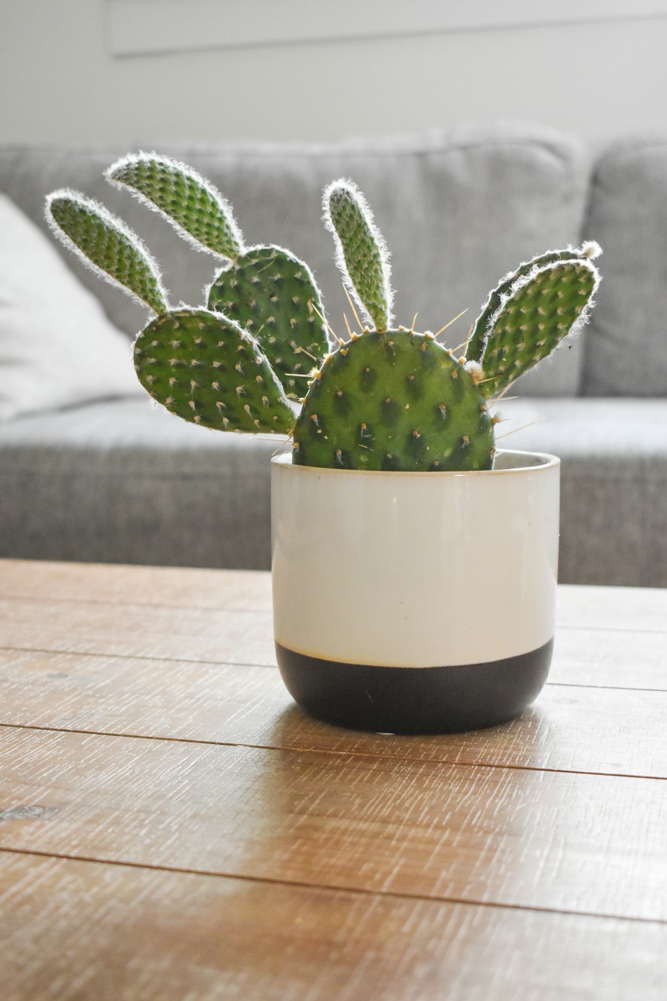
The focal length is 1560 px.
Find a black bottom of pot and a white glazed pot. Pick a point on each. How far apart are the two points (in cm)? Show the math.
Black bottom of pot: pixel (414, 692), depth ≈ 69.2 cm
White glazed pot: pixel (415, 592), depth ≈ 68.8 cm
Difference across the image ≈ 4.5 cm
Depth difference = 69.2 - 68.8 = 0.4 cm
Total distance = sqrt(difference across the image^2 + depth difference^2) = sqrt(4.5^2 + 0.4^2) = 4.5 cm
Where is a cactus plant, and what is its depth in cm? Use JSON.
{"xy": [291, 342], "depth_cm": 74.4}
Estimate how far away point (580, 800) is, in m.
0.64
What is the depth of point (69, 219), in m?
0.69
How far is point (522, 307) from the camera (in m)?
0.68
